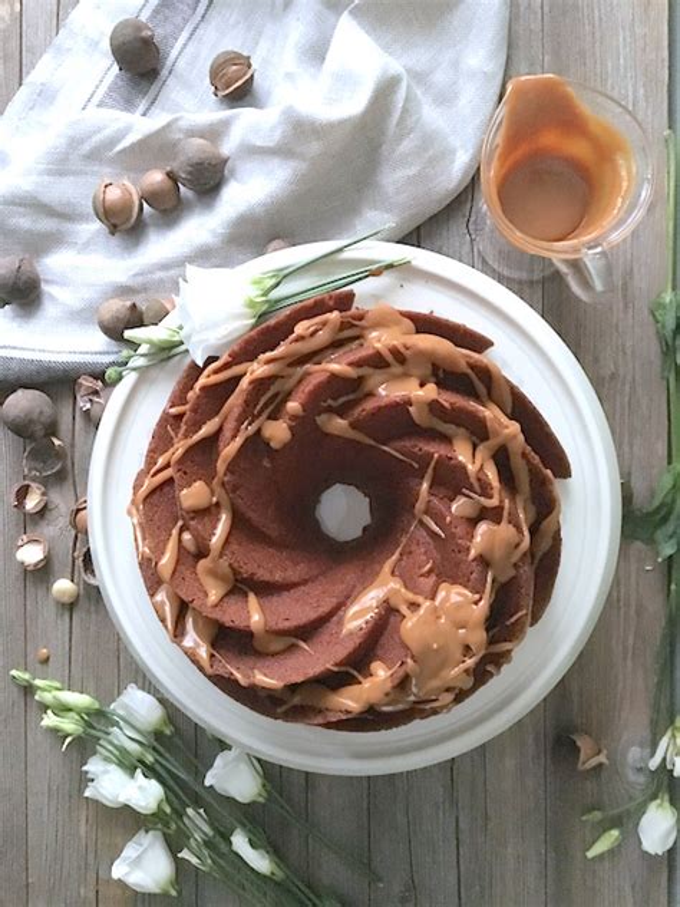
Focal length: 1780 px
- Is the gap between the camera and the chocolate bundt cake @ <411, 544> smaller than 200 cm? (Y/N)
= Y
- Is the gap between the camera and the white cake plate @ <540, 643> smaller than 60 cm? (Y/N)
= N
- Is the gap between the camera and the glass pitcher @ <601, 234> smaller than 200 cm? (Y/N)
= Y
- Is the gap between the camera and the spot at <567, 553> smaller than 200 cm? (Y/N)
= Y
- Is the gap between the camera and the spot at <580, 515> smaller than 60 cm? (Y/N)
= N
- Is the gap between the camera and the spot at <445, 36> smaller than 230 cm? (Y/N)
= Y
